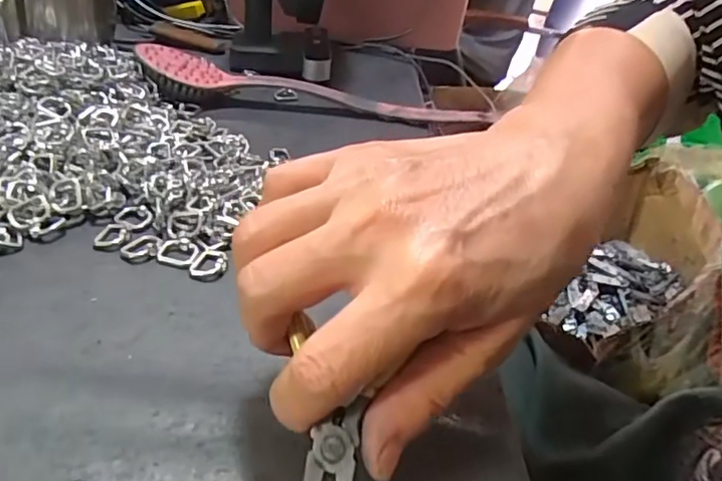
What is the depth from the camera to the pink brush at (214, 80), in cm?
52.1
